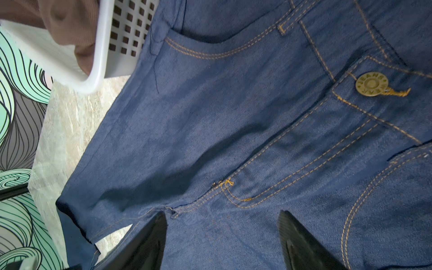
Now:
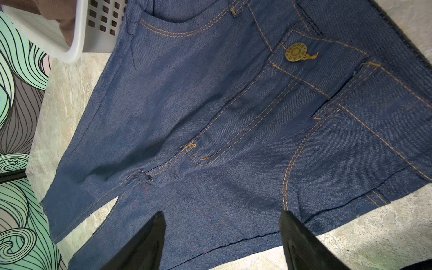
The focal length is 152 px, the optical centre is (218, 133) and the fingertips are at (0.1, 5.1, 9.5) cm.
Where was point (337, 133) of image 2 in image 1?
[418, 180]
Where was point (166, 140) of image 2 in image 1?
[196, 174]
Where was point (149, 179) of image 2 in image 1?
[173, 214]
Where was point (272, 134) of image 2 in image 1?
[338, 182]
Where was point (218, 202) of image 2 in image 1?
[257, 244]
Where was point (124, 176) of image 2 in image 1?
[145, 211]
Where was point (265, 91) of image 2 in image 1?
[325, 126]
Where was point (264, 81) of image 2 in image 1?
[323, 114]
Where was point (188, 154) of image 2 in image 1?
[224, 192]
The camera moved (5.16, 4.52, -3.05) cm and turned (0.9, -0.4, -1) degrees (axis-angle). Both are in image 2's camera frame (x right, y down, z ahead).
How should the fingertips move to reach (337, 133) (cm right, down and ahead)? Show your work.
Match in image 1: (418, 180)
Lens distortion: small
Without the rotation = (418, 180) rotated by (-0.9, 0.4, 1) degrees = (421, 187)
Parallax in x = 421 − 337 = 84 px
Pixels from centre = 421 − 218 = 203 px
Depth = (focal length × move right − pixels from centre × move ahead) ÷ parallax = (152 × 5.16 − 203 × (-3.05)) ÷ 84 = (784.32 − (-619.15)) ÷ 84 = 1403.47 ÷ 84 = 16.7 cm
Right of the camera = (x − centre x) × depth ÷ focal length = (337 − 218) × 16.7 ÷ 152 = 13.1 cm
Down from the camera = (y − centre y) × depth ÷ focal length = (133 − 133) × 16.7 ÷ 152 = 0.0 cm
From the fingertips = (right, down, depth) − fingertips = (13.1, 0.0, 16.7) − (0.1, 5.1, 9.5) = (13.0, -5.1, 7.2) cm
If I closed now, would that point be between the fingertips? no
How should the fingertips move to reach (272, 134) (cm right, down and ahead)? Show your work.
Match in image 1: (338, 182)
Lens distortion: small
Without the rotation = (338, 182) rotated by (-0.9, 0.4, 1) degrees = (339, 187)
Parallax in x = 339 − 272 = 67 px
Pixels from centre = 339 − 218 = 121 px
Depth = (focal length × move right − pixels from centre × move ahead) ÷ parallax = (152 × 5.16 − 121 × (-3.05)) ÷ 67 = (784.32 − (-369.05)) ÷ 67 = 1153.37 ÷ 67 = 17.2 cm
Right of the camera = (x − centre x) × depth ÷ focal length = (272 − 218) × 17.2 ÷ 152 = 6.1 cm
Down from the camera = (y − centre y) × depth ÷ focal length = (134 − 133) × 17.2 ÷ 152 = 0.1 cm
From the fingertips = (right, down, depth) − fingertips = (6.1, 0.1, 17.2) − (0.1, 5.1, 9.5) = (6.0, -5.0, 7.7) cm
If I closed now, would that point be between the fingertips? no
